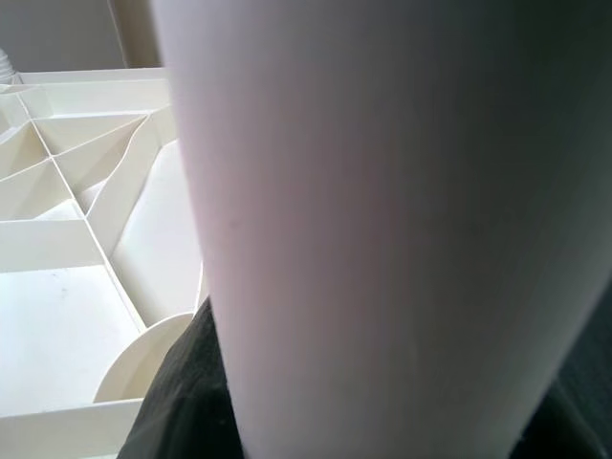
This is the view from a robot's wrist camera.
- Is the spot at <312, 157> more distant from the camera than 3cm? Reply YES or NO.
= YES
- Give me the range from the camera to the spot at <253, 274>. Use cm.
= 6.1
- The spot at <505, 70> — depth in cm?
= 4.3
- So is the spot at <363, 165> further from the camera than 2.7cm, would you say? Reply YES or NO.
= YES
